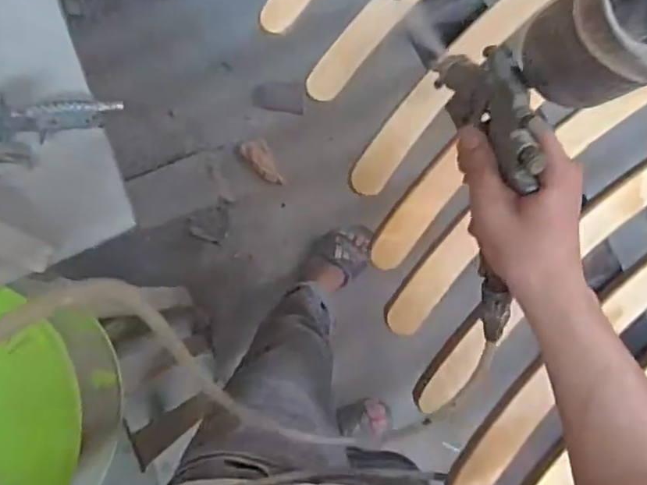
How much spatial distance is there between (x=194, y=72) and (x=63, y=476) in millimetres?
986

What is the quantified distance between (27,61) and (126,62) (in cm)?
86.7

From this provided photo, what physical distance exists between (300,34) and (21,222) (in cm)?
89.4

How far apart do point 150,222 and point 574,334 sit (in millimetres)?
1110

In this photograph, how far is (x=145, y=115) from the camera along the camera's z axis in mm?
1401

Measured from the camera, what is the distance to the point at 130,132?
1.400m

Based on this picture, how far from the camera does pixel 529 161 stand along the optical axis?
362mm

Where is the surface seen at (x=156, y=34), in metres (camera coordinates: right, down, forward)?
(-0.403, -0.512, 1.402)

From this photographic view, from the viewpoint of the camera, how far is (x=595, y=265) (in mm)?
666

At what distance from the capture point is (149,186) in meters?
1.327

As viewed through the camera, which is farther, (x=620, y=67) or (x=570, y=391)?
(x=570, y=391)

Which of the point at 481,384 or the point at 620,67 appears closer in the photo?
the point at 620,67

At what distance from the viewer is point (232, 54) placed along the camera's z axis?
1374 millimetres

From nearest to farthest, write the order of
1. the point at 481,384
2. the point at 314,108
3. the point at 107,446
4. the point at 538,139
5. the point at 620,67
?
the point at 620,67 < the point at 538,139 < the point at 107,446 < the point at 481,384 < the point at 314,108

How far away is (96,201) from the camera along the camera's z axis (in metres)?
0.597

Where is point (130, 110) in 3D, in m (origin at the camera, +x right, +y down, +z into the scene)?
(-0.450, -0.320, 1.389)

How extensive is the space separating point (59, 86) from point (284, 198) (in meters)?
0.808

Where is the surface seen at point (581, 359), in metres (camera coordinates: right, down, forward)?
(0.157, 0.068, 0.367)

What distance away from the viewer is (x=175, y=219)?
53.24 inches

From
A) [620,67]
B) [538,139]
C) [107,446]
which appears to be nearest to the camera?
[620,67]

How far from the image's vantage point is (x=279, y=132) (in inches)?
56.55

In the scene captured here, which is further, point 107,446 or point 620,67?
point 107,446

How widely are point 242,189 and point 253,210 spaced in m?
0.057
